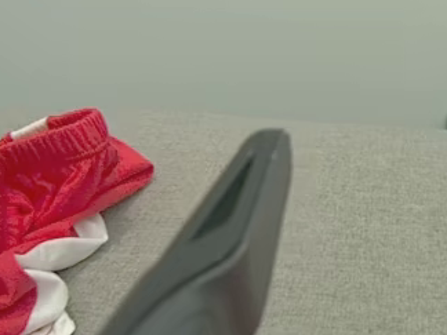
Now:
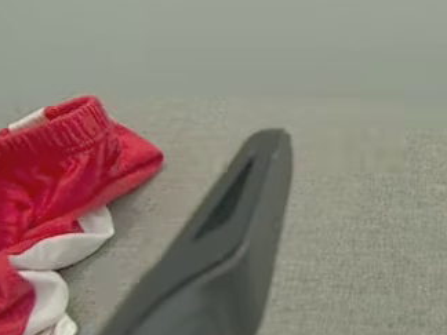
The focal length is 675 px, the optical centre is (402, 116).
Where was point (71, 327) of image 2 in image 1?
[69, 324]
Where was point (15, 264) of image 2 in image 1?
[20, 262]
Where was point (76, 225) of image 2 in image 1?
[72, 230]
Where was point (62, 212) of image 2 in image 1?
[62, 217]
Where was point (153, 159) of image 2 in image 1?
[144, 171]
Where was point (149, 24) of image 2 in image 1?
[132, 40]
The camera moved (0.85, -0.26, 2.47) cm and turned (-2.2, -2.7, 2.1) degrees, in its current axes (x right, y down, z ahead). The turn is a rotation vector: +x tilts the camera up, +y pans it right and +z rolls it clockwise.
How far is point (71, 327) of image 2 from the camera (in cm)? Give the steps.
In image 1: (69, 324)
Lens distortion: small
Corrected for the turn = (69, 324) rotated by (2.2, 2.7, -2.1) degrees = (118, 303)
Disparity in x = 118 - 71 = 47 px
Pixels from centre = 118 - 402 = -284 px
Depth = (focal length * move right - pixels from centre * move ahead) / disparity = (675 * 0.85 - (-284) * 2.47) / 47 = (573.75 - (-701.48)) / 47 = 1275.23 / 47 = 27.1 cm
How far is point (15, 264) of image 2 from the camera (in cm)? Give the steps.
In image 1: (20, 262)
Lens distortion: small
Corrected for the turn = (20, 262) rotated by (2.2, 2.7, -2.1) degrees = (69, 245)
Disparity in x = 69 - 15 = 54 px
Pixels from centre = 69 - 402 = -333 px
Depth = (focal length * move right - pixels from centre * move ahead) / disparity = (675 * 0.85 - (-333) * 2.47) / 54 = (573.75 - (-822.51)) / 54 = 1396.26 / 54 = 25.9 cm
